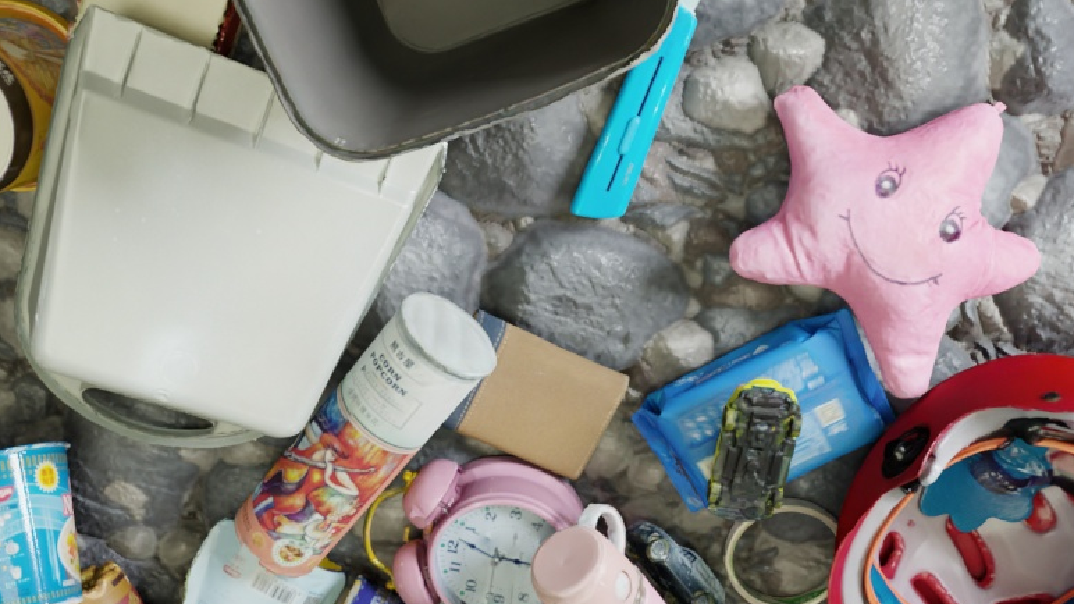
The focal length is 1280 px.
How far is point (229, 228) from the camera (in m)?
0.74
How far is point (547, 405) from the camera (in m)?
0.84
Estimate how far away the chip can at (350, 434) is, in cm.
84.0
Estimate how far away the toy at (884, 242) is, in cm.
77.9
